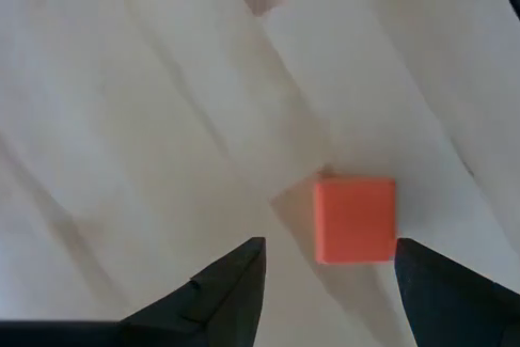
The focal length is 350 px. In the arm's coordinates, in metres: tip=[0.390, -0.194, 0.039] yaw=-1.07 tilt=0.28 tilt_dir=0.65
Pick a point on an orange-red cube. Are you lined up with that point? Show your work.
Orange-red cube: at (353, 199)
Going straight down, the gripper lands at: (334, 239)
Error right in the image ≈ 0.008 m
Error up in the image ≈ 0.016 m
Image right, in the arm's axes = (cos(yaw), sin(yaw)) = (cos(-1.07), sin(-1.07)) = (0.480, -0.877)
Image up, in the arm's axes = (-sin(yaw), cos(yaw)) = (0.877, 0.480)
Move = error right × image right + error up × image up = 0.008 × (0.480, -0.877) + 0.016 × (0.877, 0.480) = (0.018, 0.001) m
Goal = tip + move = (0.390, -0.194) + (0.018, 0.001) = (0.408, -0.193) m
Length of the move = √(0.018² + 0.001²) = 0.018 m
Lined up (within 0.02 m)? 0.018 < 0.02, so yes
